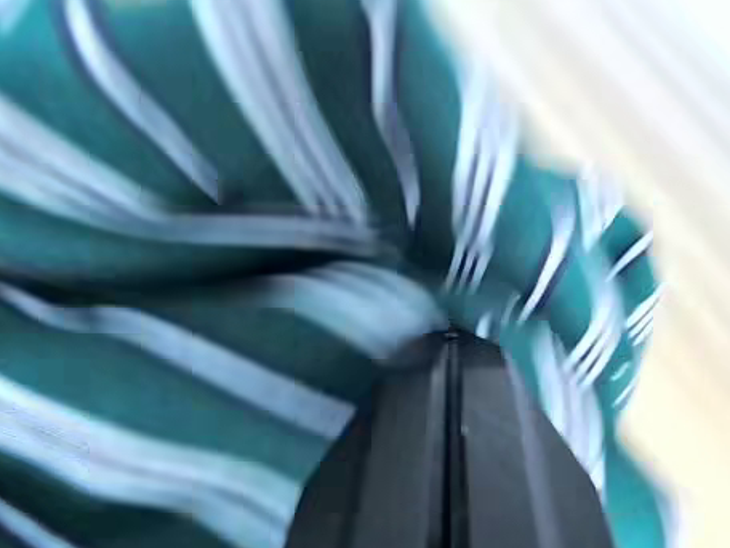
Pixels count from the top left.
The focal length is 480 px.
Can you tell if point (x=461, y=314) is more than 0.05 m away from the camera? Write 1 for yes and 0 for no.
1
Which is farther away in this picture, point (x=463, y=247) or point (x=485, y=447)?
Point (x=463, y=247)
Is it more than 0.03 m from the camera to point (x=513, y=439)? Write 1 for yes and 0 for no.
1
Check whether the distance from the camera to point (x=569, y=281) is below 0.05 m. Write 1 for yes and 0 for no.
0
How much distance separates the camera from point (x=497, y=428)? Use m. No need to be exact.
Around 0.06 m
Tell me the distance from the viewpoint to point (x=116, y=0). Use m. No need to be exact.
Around 0.11 m
